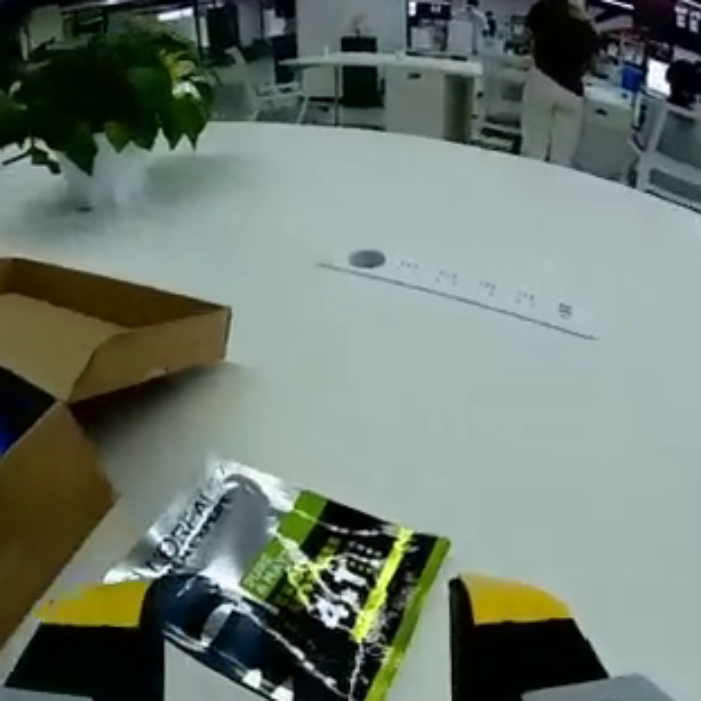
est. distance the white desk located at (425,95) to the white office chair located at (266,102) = 40.2 inches
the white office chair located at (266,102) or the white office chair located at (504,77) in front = the white office chair located at (504,77)
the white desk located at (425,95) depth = 100.9 inches
